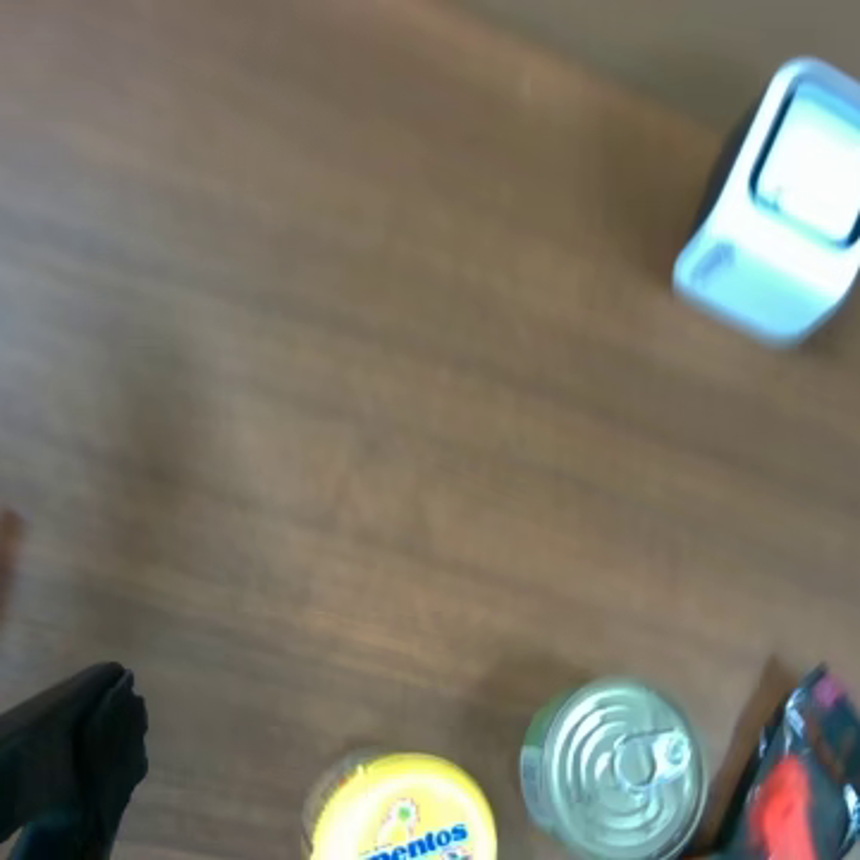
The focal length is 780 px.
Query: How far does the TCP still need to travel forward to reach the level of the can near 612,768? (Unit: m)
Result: Something like 0.158 m.
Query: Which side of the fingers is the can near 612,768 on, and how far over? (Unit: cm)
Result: Roughly 3.4 cm to the right.
